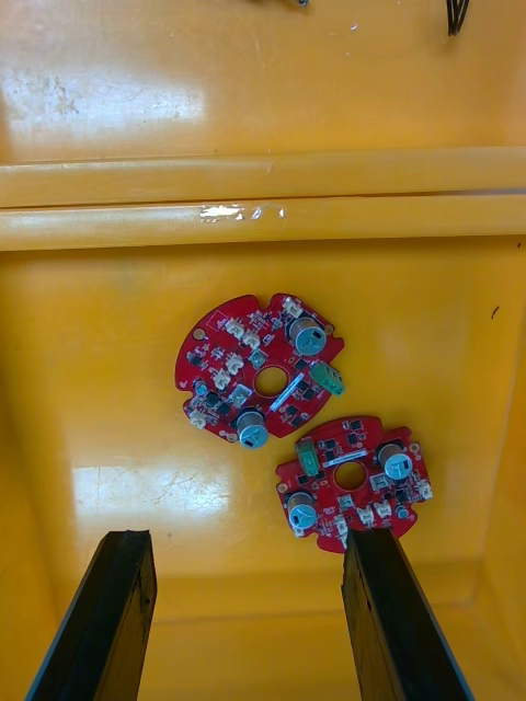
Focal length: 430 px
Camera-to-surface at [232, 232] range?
roughly 16.1 centimeters
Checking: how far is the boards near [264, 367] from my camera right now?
roughly 23.7 centimeters
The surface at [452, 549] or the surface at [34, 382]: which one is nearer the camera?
the surface at [34, 382]
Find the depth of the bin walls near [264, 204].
roughly 15.8 centimeters
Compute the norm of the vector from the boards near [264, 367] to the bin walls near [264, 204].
roughly 10.3 centimeters
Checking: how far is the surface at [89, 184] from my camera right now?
roughly 15.4 centimeters
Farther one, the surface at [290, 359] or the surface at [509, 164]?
the surface at [290, 359]
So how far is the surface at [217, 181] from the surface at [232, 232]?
roughly 1.9 centimeters
